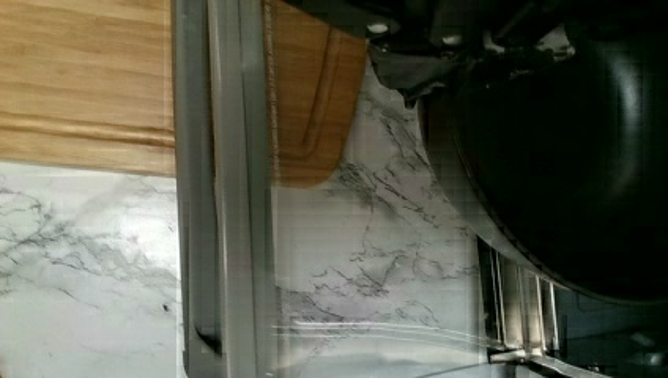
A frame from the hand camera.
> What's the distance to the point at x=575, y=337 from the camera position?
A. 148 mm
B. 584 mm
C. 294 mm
C. 294 mm
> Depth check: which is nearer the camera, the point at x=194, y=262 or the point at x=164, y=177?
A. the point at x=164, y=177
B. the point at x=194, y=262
B. the point at x=194, y=262
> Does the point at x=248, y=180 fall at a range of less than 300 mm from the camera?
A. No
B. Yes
B. Yes
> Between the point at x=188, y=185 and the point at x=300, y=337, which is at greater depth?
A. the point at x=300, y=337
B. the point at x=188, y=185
A. the point at x=300, y=337
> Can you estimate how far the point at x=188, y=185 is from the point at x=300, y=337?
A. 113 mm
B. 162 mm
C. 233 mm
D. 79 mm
A. 113 mm
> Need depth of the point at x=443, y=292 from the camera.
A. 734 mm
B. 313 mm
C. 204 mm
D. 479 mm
B. 313 mm
